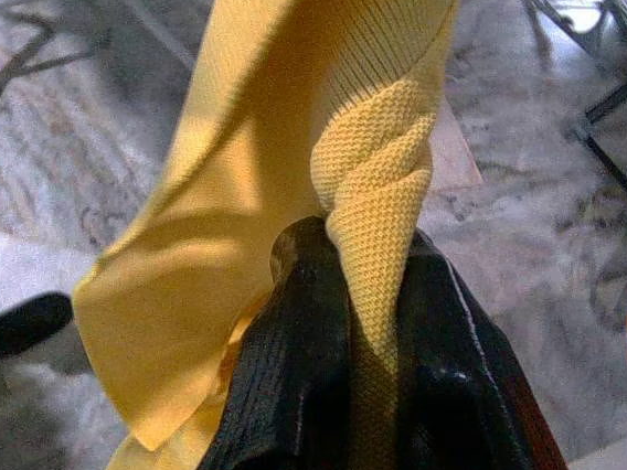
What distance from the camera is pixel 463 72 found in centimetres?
112.0

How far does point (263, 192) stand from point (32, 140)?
84.9 centimetres

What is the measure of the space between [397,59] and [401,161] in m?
0.01

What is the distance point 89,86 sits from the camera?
0.85 meters

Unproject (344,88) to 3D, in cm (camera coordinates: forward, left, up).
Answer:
(6.5, -0.5, 2.2)

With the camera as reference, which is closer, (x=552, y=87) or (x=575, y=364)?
(x=575, y=364)

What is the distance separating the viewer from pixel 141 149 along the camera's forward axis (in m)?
0.82

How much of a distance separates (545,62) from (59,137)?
1233 mm

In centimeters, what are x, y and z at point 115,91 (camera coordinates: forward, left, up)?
(85.5, 38.1, 27.7)

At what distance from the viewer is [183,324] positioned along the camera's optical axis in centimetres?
12.0

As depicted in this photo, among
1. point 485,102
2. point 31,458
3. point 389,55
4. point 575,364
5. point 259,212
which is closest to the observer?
point 389,55

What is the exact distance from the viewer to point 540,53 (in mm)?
1242

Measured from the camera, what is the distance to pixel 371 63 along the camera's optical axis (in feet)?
0.21

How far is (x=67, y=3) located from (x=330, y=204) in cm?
107.9

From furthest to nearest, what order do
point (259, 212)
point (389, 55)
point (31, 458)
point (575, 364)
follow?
1. point (575, 364)
2. point (31, 458)
3. point (259, 212)
4. point (389, 55)

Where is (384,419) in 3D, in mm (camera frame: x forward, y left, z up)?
(61, -10, -26)

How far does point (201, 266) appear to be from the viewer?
0.371 ft

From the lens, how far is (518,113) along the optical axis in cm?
111.4

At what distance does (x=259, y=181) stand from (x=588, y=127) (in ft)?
4.01

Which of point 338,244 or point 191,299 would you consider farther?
point 191,299

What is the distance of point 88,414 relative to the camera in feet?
2.11

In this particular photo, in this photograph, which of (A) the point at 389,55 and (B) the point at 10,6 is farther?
(B) the point at 10,6

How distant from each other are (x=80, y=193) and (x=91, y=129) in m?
0.13
